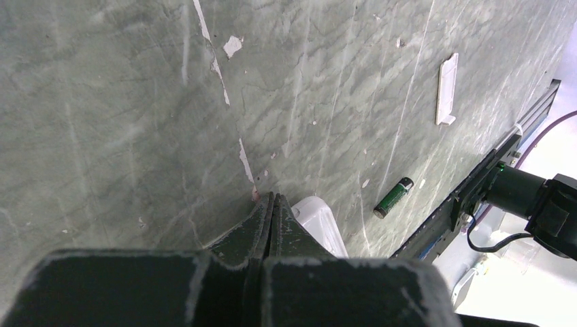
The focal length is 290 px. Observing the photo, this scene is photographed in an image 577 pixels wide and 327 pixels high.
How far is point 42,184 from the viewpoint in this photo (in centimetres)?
8.6

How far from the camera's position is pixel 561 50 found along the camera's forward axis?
463mm

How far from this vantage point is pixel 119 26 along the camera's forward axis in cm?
8.3

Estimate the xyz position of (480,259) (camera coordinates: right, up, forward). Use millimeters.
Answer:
(506, -249, 765)

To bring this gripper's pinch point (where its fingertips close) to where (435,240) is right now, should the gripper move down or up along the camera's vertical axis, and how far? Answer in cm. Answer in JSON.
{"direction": "down", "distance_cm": 8.5}

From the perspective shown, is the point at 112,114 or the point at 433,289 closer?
the point at 433,289

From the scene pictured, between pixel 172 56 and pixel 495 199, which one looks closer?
pixel 172 56

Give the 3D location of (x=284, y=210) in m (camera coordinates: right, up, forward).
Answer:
(-0.001, -0.018, 0.116)

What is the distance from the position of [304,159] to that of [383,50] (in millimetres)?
78

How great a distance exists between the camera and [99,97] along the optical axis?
8.7 centimetres

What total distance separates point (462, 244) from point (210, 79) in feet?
1.92

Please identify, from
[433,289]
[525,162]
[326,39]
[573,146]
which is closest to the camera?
[433,289]

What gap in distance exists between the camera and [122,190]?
102mm

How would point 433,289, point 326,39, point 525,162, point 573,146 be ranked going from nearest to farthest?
1. point 433,289
2. point 326,39
3. point 573,146
4. point 525,162

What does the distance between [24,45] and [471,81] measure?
0.31m

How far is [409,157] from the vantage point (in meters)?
0.24

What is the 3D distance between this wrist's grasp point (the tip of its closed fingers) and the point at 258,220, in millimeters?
45

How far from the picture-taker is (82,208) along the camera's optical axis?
0.10 m

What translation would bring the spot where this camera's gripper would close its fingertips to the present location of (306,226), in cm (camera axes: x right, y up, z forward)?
(1.6, -1.5, 0.6)

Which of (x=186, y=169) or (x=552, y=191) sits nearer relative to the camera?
(x=186, y=169)

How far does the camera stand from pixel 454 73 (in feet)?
0.77

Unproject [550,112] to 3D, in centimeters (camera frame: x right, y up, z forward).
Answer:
(53.1, 10.6, 58.7)

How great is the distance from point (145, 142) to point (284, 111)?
0.06 m

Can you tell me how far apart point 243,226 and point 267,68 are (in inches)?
2.55

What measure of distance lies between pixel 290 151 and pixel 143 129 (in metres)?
0.07

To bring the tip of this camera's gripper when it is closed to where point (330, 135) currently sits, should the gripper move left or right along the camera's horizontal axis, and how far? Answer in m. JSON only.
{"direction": "right", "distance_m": 0.030}

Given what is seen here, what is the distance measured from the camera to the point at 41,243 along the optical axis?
0.09 metres
